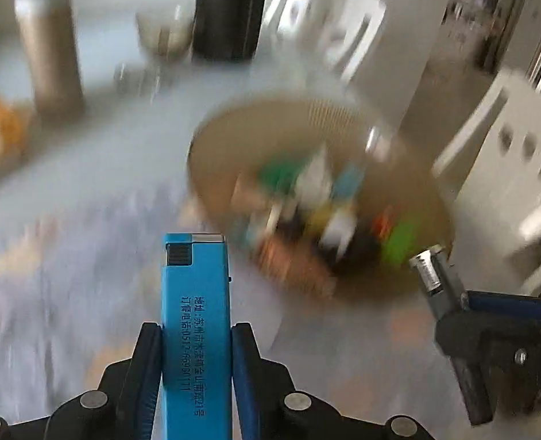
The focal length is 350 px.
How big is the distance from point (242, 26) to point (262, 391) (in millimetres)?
567

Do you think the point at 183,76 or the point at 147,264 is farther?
the point at 183,76

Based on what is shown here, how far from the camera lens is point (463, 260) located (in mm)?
396

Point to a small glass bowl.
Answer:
[163,31]

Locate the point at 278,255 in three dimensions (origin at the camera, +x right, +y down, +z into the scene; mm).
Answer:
(7, 29, 291)

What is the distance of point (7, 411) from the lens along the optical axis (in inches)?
7.14

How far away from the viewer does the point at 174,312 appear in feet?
0.377

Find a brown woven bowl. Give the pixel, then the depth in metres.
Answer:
(220, 146), 0.349 metres

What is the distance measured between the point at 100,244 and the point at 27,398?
15.6 cm

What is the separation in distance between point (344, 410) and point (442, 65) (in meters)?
4.577

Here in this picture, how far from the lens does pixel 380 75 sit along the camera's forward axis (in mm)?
1516

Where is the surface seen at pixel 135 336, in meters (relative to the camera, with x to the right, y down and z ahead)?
(-0.104, 0.093, 0.254)

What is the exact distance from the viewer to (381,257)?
0.340 metres

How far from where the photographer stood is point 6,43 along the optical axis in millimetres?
572

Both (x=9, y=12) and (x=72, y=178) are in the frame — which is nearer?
(x=72, y=178)

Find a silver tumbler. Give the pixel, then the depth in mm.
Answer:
(49, 43), 316 mm

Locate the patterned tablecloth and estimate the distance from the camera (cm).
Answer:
[14, 319], 22.9 cm

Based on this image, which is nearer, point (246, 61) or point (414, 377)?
point (414, 377)

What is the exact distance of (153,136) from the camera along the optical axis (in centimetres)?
41.8

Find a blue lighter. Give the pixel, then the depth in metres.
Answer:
[195,319], 0.115 metres

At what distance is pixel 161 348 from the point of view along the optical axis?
10.6 cm

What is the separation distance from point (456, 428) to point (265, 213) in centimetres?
28.9
